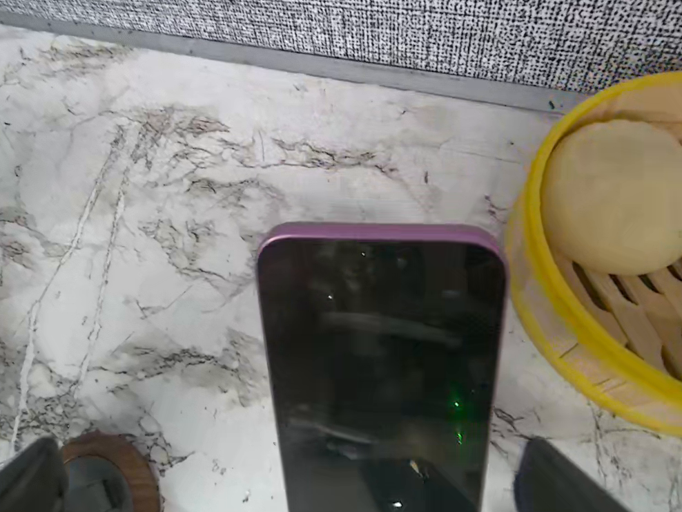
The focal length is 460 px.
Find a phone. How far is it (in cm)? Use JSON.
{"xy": [384, 300], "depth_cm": 13.2}
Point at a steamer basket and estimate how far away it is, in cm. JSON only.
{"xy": [678, 361], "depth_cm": 21.9}
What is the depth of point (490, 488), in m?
0.241
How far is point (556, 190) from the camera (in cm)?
23.8
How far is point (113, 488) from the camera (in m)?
0.273
